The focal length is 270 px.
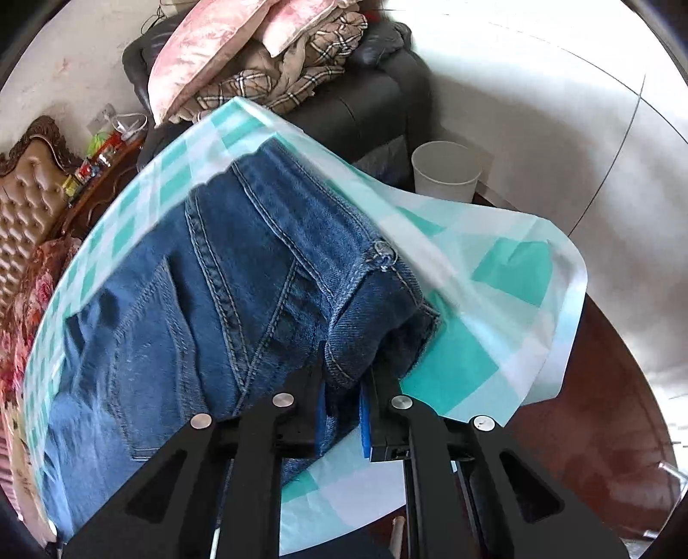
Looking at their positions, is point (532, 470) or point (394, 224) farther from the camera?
point (394, 224)

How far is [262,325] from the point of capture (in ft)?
0.422

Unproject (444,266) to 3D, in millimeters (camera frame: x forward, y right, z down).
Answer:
(142, 55, -10)

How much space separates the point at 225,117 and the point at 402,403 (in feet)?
1.478

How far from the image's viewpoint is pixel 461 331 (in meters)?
0.123

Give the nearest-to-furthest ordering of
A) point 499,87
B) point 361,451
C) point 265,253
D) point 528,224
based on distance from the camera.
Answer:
point 361,451
point 265,253
point 528,224
point 499,87

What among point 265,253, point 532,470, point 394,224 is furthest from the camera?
point 394,224

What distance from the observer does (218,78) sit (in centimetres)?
46.9

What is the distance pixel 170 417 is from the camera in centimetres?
11.4

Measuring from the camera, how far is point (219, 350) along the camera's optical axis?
126 millimetres

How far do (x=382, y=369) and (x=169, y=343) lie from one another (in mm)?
127

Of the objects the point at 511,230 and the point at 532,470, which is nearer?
the point at 532,470

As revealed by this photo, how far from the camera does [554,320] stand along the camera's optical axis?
124mm

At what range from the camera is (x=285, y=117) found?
56.0cm

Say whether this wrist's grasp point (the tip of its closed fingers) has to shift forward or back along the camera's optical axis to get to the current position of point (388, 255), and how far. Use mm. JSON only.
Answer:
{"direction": "back", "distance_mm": 22}

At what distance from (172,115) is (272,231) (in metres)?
0.613

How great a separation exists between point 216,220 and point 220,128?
271 mm

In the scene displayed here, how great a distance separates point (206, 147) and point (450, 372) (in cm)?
38.9

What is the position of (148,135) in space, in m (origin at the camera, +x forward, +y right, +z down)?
(0.567, -0.631, -0.477)

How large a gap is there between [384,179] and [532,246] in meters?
0.745

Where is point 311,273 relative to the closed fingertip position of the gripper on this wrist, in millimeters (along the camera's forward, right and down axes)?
(5, -19, -42)

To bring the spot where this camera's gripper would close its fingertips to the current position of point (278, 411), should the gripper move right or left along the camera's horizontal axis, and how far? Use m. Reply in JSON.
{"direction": "left", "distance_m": 0.021}

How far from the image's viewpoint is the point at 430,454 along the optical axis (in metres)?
0.054

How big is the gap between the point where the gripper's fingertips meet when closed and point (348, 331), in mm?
37

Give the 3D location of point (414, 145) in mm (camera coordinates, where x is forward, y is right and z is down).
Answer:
(789, 230, -470)

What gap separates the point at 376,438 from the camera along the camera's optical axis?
0.067 metres

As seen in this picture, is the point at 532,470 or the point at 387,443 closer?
the point at 532,470
